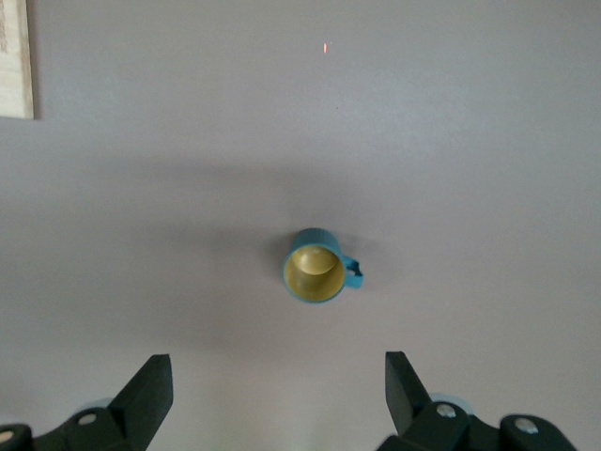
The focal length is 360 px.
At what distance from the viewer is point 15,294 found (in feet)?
1.975

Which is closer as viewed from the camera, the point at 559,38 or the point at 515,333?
the point at 559,38

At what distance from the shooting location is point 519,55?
0.472 m

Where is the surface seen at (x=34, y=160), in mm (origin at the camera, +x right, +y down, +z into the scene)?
(-407, -101, 546)

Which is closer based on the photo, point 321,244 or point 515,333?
point 321,244

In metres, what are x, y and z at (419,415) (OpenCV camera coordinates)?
(0.034, 0.056, 0.106)

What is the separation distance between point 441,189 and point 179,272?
1.370ft

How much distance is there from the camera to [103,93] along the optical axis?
51.7cm

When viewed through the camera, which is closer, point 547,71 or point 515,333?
point 547,71

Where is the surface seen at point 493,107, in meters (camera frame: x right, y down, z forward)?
(0.258, -0.162, 0.488)

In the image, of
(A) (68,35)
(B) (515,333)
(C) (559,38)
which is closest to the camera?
(C) (559,38)

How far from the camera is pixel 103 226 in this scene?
564 mm

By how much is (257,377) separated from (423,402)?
1.799 ft

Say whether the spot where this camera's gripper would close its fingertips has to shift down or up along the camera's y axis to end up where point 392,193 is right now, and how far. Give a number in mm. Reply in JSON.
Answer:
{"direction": "up", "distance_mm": 109}

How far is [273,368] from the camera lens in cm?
60.6

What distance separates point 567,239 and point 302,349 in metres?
0.432

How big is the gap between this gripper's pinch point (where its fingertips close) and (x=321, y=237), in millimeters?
345

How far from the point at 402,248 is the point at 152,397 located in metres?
0.461

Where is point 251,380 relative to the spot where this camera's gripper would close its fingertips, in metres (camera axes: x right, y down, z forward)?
(-0.077, 0.199, 0.449)

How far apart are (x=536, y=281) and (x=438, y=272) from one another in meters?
0.148

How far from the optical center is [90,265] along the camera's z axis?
1.907 ft

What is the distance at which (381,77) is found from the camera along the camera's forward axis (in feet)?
1.603

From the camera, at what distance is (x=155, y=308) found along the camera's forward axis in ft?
1.944

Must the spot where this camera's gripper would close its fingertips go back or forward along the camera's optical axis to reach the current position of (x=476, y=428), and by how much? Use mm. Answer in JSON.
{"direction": "back", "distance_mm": 62}

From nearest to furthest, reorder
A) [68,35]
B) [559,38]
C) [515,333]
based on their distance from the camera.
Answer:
1. [559,38]
2. [68,35]
3. [515,333]

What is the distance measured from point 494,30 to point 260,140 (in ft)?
1.114

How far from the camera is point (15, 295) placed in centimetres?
60.3
